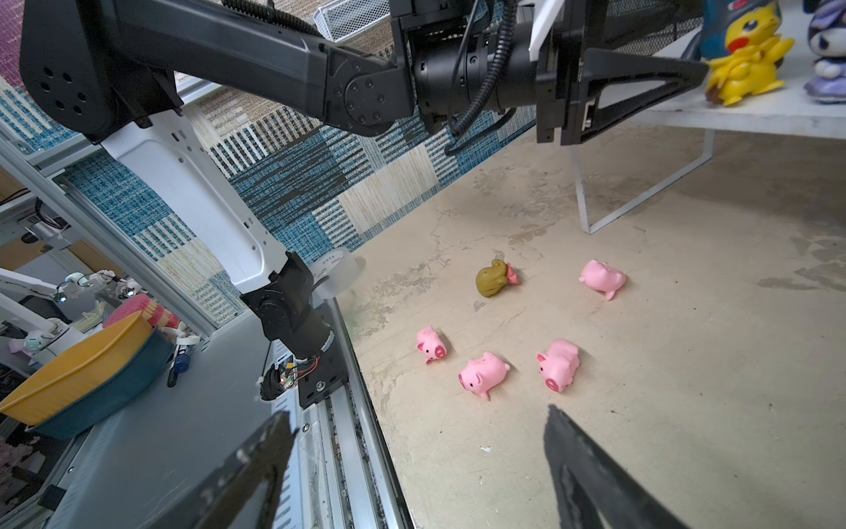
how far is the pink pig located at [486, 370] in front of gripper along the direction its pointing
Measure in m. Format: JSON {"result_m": 0.156}
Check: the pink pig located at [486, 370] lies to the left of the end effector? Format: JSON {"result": false}
